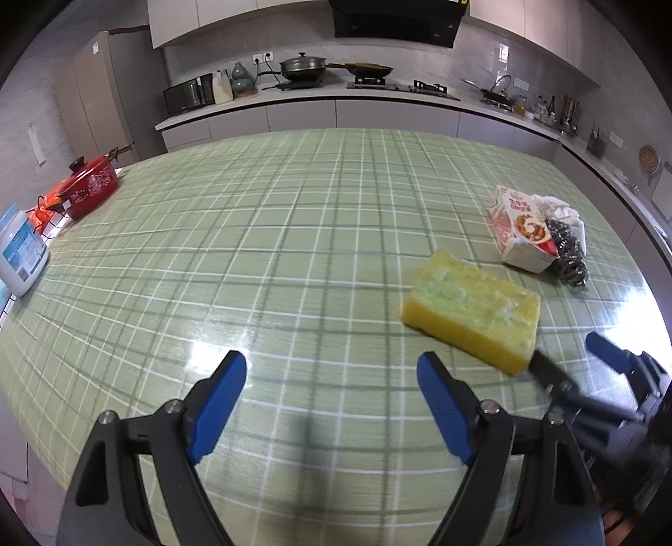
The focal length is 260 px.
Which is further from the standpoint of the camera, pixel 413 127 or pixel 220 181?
pixel 413 127

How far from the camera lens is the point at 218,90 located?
3.902ft

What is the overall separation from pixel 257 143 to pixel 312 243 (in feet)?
1.052

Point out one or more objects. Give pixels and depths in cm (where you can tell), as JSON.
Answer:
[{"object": "steel wool scrubber", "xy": [569, 252]}, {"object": "green checked table", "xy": [261, 235], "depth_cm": 23.1}, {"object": "blue label", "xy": [21, 252]}, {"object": "crumpled white bag", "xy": [559, 208]}, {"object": "red pot", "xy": [88, 185]}, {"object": "yellow sponge", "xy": [473, 309], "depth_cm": 14.4}]

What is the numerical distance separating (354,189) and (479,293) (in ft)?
0.597

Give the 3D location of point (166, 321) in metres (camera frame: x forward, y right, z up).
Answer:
(0.174, -0.130, -0.028)

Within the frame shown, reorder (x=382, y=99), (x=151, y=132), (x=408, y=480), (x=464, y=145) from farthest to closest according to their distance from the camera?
(x=151, y=132), (x=382, y=99), (x=464, y=145), (x=408, y=480)

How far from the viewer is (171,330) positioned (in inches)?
6.65

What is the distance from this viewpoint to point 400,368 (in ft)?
0.477

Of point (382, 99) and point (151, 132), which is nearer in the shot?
point (382, 99)

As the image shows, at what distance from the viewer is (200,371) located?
0.148m

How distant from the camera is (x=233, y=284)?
7.68 inches

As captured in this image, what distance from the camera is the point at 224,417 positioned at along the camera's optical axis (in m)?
0.083

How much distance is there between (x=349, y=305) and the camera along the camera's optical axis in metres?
0.178

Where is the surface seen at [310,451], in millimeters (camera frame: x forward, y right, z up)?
(117, -10, -88)

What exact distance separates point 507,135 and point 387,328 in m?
1.774

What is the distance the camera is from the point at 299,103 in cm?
120.4

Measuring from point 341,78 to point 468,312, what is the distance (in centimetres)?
195.3
